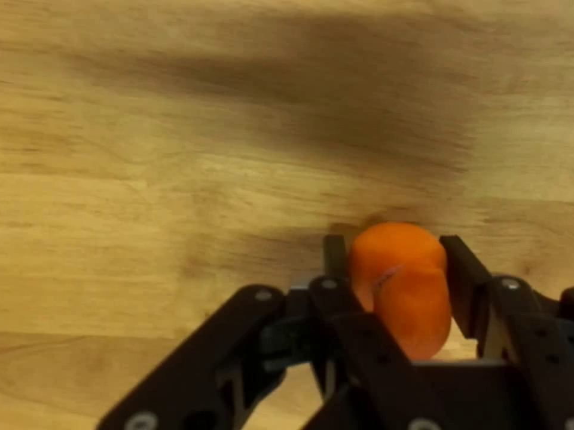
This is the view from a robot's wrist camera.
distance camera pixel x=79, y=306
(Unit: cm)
~20.0 cm
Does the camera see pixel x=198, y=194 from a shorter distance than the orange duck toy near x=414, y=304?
No
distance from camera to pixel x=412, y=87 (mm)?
~157 mm
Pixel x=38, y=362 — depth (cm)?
~21.3 cm
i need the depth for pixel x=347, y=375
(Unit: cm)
~8.7 cm
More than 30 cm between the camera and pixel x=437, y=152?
No
